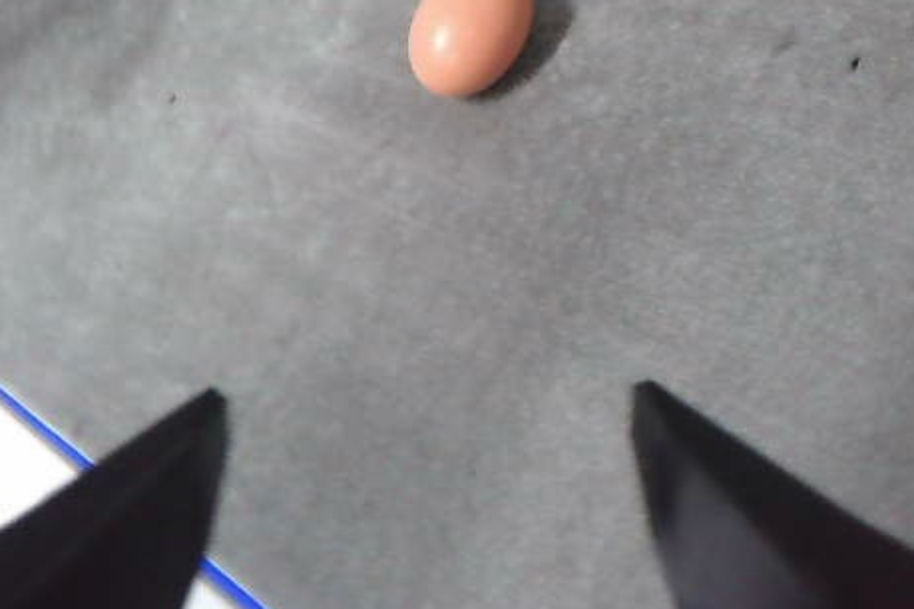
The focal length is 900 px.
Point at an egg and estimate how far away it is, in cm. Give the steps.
Position in the image: (472, 22)
Endpoints: (421, 0), (521, 50)
Apparent span = √((521 − 421)² + (50 − 0)²) = 112 px
True span ≈ 4.4 cm
Distance from the camera = focal length × true span / apparent span = 900 × 4.4 / 112 = 35.4 cm
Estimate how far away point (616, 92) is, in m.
0.34
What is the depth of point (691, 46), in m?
0.33
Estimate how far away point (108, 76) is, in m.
0.47
